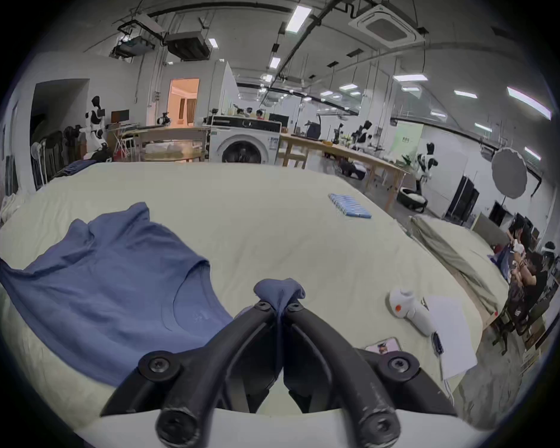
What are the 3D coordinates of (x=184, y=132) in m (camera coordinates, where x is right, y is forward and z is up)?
(-0.881, 1.261, 0.847)

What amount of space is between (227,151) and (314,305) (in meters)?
1.409

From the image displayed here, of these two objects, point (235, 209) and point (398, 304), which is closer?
point (398, 304)

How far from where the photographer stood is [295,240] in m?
0.379

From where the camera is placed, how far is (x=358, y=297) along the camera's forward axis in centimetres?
27.7

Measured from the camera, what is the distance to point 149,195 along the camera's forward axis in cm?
40.9

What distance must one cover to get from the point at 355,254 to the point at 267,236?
217 millimetres

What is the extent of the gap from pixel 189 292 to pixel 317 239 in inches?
11.70

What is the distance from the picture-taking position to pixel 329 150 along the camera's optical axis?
57.52 inches

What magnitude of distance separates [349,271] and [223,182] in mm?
488

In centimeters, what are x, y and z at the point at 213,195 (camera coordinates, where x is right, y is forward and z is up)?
(-19.9, 47.6, 8.5)

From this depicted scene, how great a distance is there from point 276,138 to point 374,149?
3.435 metres

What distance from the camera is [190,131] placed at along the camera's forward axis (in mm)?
1278

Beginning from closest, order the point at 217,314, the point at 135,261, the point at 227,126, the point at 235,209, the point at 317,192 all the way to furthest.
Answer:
the point at 217,314 → the point at 135,261 → the point at 235,209 → the point at 317,192 → the point at 227,126

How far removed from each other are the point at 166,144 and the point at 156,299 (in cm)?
198.2

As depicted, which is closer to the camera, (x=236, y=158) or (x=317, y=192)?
(x=317, y=192)

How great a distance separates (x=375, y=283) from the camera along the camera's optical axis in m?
0.311

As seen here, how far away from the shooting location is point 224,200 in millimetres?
464

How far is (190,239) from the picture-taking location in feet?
1.027

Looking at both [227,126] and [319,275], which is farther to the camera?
[227,126]

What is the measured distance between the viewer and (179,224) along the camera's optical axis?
1.114 ft

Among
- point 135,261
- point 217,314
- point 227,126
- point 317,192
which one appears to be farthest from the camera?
point 227,126

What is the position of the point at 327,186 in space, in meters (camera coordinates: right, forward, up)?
(0.224, 0.768, 0.175)
